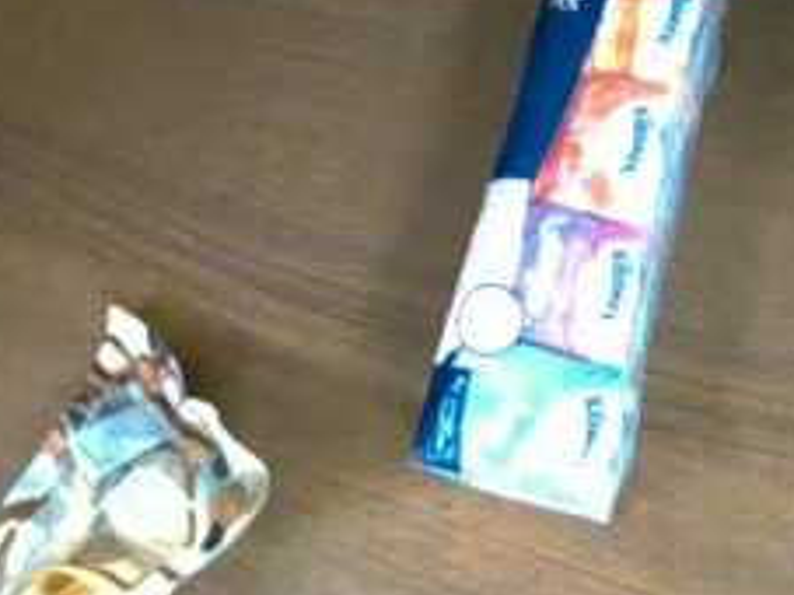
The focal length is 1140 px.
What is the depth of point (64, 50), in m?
0.577
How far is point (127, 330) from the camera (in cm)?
50.9
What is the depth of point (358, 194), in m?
0.515
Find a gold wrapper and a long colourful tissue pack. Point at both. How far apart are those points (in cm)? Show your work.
Gold wrapper: pixel (138, 495), depth ≈ 44.4 cm
Long colourful tissue pack: pixel (526, 432), depth ≈ 40.6 cm
Offset in the image plane ≈ 15.0 cm
Depth offset = 44.4 − 40.6 = 3.8 cm
Straight-line distance = √(offset in the image plane² + depth offset²) = √(15.0² + 3.8²) = 15.5 cm
